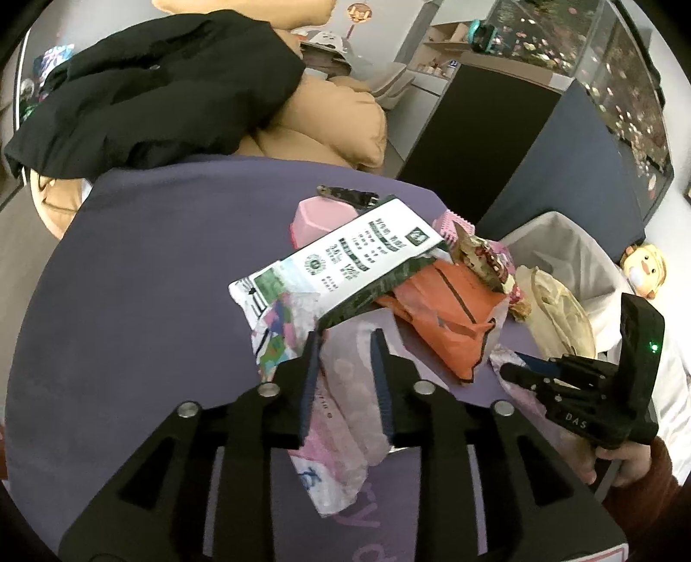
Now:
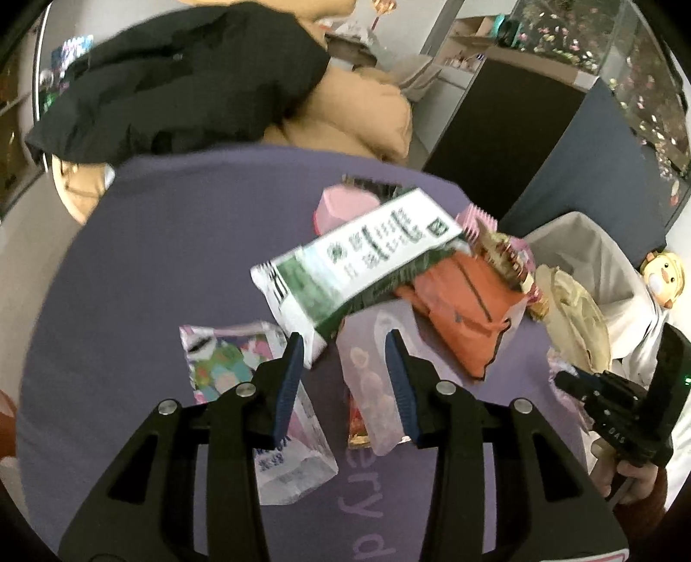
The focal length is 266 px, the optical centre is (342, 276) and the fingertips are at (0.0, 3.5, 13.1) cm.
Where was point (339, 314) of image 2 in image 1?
[319, 327]
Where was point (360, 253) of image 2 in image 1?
[339, 265]
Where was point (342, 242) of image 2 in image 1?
[320, 255]
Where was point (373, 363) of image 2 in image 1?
[358, 374]
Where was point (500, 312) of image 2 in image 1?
[484, 313]
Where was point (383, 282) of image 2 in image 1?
[363, 293]
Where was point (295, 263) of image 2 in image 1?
[272, 277]
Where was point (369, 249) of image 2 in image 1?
[348, 260]
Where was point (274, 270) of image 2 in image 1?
[252, 285]
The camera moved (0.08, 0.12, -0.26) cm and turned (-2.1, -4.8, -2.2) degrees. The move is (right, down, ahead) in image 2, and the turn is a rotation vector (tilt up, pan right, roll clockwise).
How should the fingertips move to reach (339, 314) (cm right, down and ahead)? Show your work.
Same point in image 1: (319, 327)
Lens distortion: small
Without the rotation = (319, 327) rotated by (2.1, 4.8, 2.2) degrees = (340, 316)
Parallax in y = 316 - 314 = 2 px, too small to triangulate
Estimated depth: about 16.4 cm
Right of the camera = (x - centre x) * depth / focal length = (339 - 342) * 16.4 / 266 = -0.2 cm
Down from the camera = (y - centre y) * depth / focal length = (314 - 276) * 16.4 / 266 = 2.3 cm
From the fingertips = (right, down, depth) - fingertips = (-0.2, 2.3, 16.4) - (0.0, 3.5, 13.1) = (-0.2, -1.2, 3.3) cm
Between the fingers? no
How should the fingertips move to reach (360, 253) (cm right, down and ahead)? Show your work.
Same point in image 1: (339, 265)
Lens distortion: small
Without the rotation = (339, 265) rotated by (2.1, 4.8, 2.2) degrees = (362, 255)
Parallax in x = 362 - 360 = 2 px, too small to triangulate
Estimated depth: about 18.2 cm
Right of the camera = (x - centre x) * depth / focal length = (360 - 342) * 18.2 / 266 = 1.2 cm
Down from the camera = (y - centre y) * depth / focal length = (253 - 276) * 18.2 / 266 = -1.6 cm
From the fingertips = (right, down, depth) - fingertips = (1.2, -1.6, 18.2) - (0.0, 3.5, 13.1) = (1.2, -5.1, 5.1) cm
Between the fingers? no
